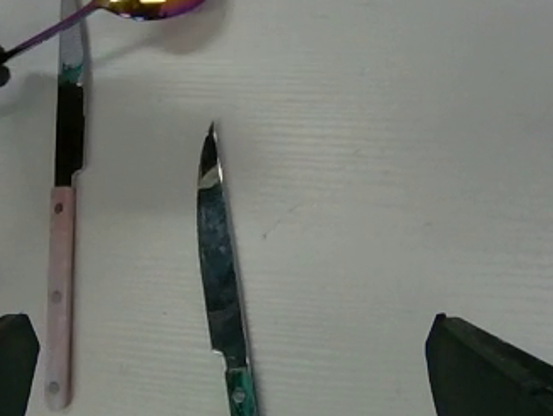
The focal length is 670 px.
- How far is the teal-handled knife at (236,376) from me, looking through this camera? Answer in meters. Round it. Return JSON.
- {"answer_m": 0.31}
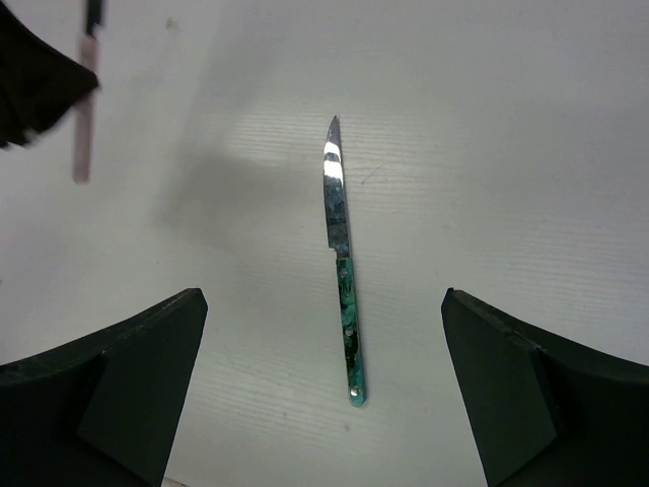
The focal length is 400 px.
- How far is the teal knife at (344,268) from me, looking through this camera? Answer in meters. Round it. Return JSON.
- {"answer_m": 0.32}
